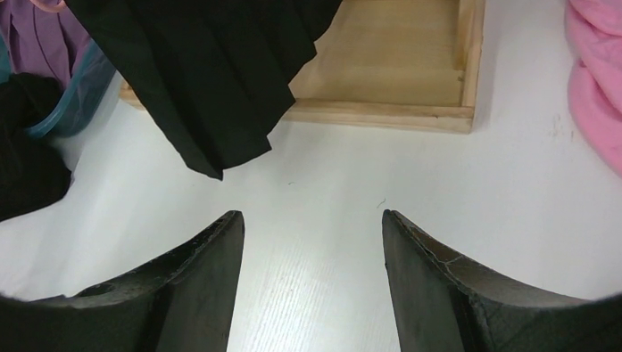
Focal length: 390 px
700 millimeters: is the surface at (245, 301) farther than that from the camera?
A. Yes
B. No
B. No
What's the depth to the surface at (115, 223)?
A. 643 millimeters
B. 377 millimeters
A. 643 millimeters
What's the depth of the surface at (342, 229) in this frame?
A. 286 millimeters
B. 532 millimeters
B. 532 millimeters
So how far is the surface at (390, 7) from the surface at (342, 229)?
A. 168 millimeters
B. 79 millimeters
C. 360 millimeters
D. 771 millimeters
C. 360 millimeters
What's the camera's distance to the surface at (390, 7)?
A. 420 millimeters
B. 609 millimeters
B. 609 millimeters
